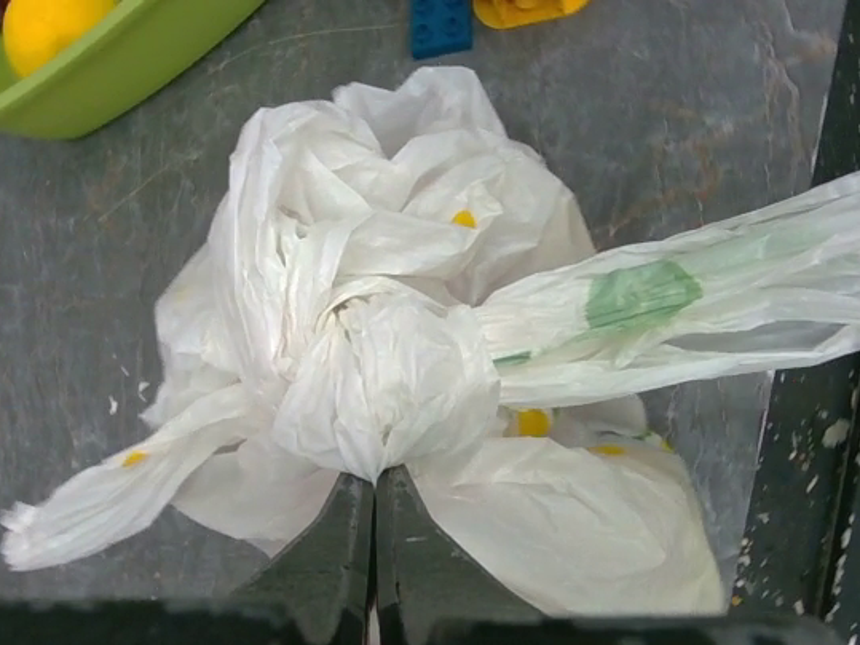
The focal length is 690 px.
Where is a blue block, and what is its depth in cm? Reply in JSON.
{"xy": [428, 35], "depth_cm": 36.1}
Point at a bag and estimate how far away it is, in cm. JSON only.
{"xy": [396, 310], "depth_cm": 13.7}
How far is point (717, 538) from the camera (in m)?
0.295
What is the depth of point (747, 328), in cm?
13.4
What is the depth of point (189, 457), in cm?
20.8
